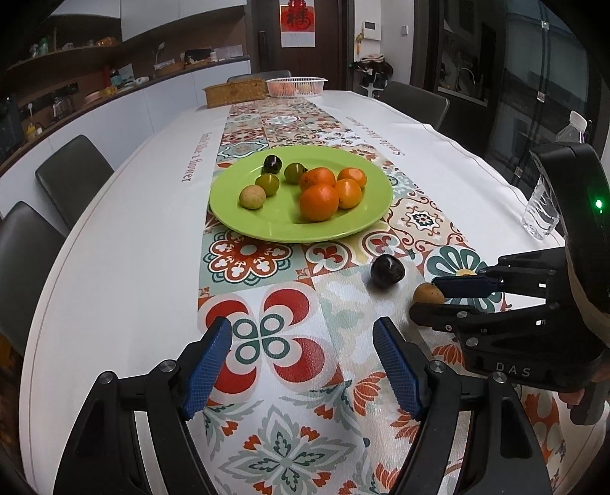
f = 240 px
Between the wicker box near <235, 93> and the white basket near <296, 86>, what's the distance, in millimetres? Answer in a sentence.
Going straight from the wicker box near <235, 93> to the white basket near <296, 86> covers 258 millimetres.

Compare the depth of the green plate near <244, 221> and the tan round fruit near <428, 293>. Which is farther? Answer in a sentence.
Between the green plate near <244, 221> and the tan round fruit near <428, 293>, the more distant from the lens is the green plate.

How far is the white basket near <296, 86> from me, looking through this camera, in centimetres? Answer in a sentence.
The camera sees the white basket near <296, 86> at a depth of 78.1 centimetres.

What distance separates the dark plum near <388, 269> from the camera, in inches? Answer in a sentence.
Looking through the camera, the dark plum near <388, 269> is about 7.0 inches away.

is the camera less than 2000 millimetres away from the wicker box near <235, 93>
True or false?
True.

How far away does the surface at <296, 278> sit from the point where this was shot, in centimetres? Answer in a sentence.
The surface at <296, 278> is at a depth of 20.1 centimetres.

